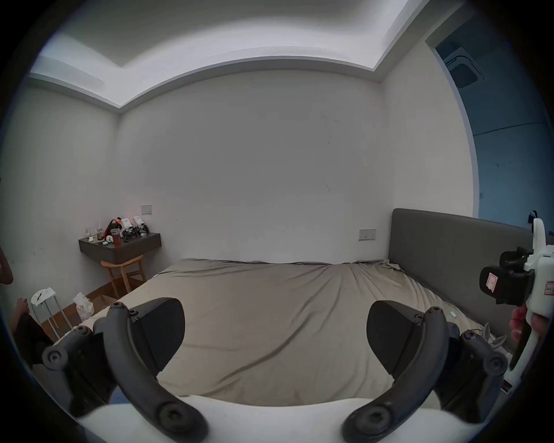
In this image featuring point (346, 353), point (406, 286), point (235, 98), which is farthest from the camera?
point (235, 98)

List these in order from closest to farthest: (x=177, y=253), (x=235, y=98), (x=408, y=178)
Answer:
(x=408, y=178)
(x=235, y=98)
(x=177, y=253)

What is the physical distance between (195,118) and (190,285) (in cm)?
145.8

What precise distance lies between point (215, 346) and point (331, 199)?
125.5 centimetres

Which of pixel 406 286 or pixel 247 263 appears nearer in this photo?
pixel 406 286

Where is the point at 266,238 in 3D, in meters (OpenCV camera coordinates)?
(-0.089, 0.138, 1.358)

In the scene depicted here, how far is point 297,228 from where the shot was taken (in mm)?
1338

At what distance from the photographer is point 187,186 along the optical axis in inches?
52.02

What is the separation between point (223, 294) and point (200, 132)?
1.362 meters

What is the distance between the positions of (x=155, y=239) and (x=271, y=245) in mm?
1142

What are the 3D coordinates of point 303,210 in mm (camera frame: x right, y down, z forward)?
(213, -91, 1317)

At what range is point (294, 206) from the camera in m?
1.316

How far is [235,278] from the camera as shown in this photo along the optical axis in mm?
1089

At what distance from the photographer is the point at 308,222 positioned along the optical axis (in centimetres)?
132.8

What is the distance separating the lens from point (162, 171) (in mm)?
1308

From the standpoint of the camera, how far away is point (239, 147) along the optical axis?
1265mm

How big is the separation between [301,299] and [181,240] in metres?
1.212

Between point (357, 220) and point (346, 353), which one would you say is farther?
point (357, 220)

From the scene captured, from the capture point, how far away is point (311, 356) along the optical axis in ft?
1.498

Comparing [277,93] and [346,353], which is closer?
[346,353]

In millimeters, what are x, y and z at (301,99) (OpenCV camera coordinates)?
(213, -1094, 1185)

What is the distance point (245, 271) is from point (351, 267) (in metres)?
0.861

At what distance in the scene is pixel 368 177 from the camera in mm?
1255
